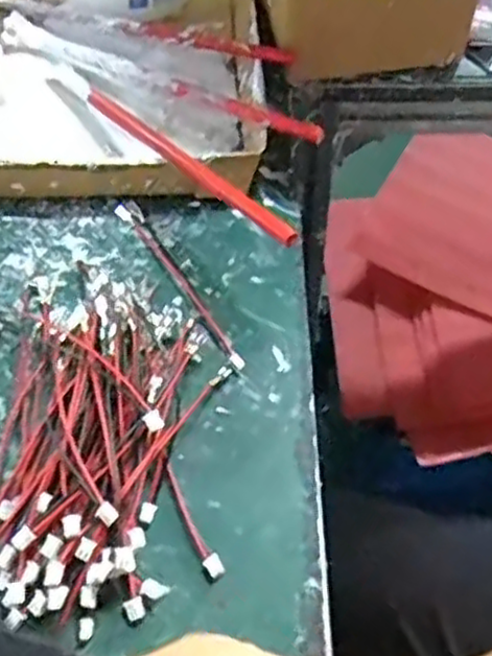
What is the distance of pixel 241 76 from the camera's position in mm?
541

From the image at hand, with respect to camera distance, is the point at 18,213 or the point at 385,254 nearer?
the point at 18,213

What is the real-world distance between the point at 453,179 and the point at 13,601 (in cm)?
89.1

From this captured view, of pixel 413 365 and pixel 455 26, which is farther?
pixel 413 365

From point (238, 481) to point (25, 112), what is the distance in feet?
1.001

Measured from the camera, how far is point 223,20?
1.948 ft

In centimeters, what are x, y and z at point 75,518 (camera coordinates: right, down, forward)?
(-7.5, 8.3, 34.7)

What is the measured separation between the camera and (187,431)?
1.297 ft

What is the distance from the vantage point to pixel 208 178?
0.419 metres

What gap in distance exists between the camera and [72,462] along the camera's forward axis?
1.163 feet

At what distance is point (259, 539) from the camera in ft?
1.208

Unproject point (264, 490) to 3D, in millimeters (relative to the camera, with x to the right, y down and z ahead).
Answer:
(9, 79, 380)

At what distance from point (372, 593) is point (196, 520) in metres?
0.232

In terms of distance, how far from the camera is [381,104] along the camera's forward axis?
562 millimetres

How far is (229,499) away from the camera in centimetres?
37.7

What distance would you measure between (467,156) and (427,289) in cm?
21.7

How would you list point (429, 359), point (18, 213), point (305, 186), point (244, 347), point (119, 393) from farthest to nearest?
point (429, 359), point (305, 186), point (18, 213), point (244, 347), point (119, 393)

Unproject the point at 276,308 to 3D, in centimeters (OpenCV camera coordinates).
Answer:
(1.8, -1.2, 43.7)

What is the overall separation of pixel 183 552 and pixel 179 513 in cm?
1.8

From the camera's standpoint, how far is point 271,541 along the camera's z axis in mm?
368

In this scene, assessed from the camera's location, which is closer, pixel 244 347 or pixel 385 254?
pixel 244 347

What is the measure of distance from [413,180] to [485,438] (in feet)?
1.179

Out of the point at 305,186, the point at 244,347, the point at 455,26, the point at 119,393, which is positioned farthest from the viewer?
the point at 305,186
